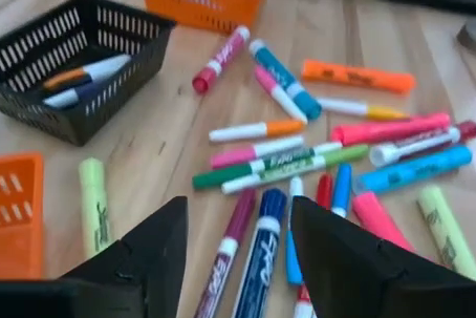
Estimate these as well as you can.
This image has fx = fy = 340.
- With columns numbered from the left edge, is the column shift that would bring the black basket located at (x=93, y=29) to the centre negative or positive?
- Positive
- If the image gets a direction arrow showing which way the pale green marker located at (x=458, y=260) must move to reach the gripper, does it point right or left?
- Left
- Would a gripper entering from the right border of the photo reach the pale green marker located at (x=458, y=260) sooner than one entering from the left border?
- Yes
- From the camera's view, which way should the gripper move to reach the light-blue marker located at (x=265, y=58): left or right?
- Right
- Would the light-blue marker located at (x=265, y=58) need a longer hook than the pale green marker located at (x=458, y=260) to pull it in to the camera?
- Yes
